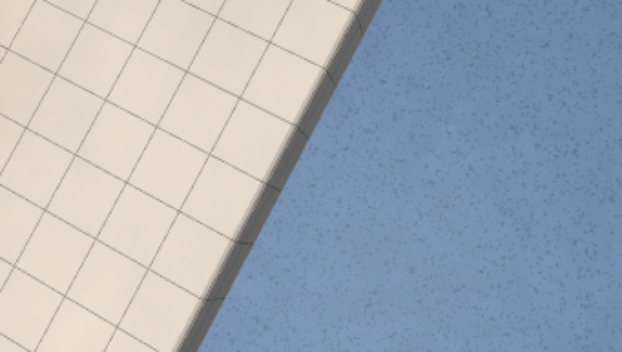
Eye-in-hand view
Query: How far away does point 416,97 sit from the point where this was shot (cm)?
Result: About 122.4 cm
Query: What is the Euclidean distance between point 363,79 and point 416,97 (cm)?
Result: About 10.4 cm
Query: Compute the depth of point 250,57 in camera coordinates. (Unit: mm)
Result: About 284 mm
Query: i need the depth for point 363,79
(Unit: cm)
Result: About 124.7 cm
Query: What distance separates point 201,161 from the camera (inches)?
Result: About 11.1 in
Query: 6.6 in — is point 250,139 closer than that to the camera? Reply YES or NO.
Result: NO
